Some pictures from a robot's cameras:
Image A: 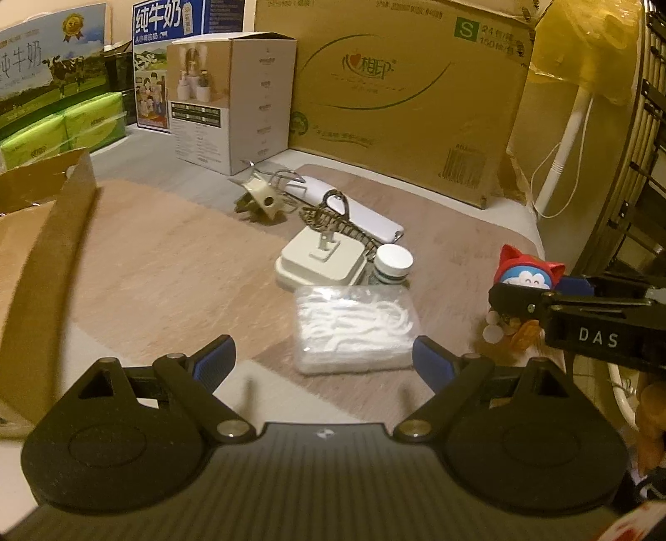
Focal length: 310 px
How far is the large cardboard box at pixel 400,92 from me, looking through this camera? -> 35.5 cm.
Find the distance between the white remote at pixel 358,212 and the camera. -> 32.9 cm.
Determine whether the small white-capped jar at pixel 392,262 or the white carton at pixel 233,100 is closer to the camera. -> The small white-capped jar.
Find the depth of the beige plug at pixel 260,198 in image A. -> 29.0 cm.
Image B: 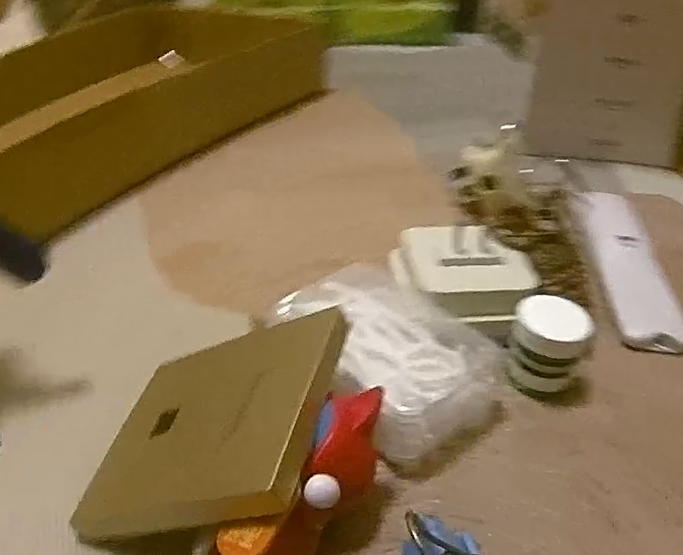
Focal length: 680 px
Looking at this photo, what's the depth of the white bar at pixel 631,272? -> 34.0 cm.
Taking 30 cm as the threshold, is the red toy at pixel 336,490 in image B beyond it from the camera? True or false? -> False.
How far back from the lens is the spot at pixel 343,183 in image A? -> 39.8 cm.
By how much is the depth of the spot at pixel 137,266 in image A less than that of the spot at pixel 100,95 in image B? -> 34.6 cm.
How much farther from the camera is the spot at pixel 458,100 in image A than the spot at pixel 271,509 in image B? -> 15.4 cm.
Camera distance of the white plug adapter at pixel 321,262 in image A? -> 23.6 cm.
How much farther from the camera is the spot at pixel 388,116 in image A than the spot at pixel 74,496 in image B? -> 15.7 cm.
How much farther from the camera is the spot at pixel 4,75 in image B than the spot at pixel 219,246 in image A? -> 24.9 cm.
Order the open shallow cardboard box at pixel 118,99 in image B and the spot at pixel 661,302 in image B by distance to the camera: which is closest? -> The spot at pixel 661,302 in image B.
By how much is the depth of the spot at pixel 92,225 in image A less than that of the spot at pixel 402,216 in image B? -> 12.3 cm.
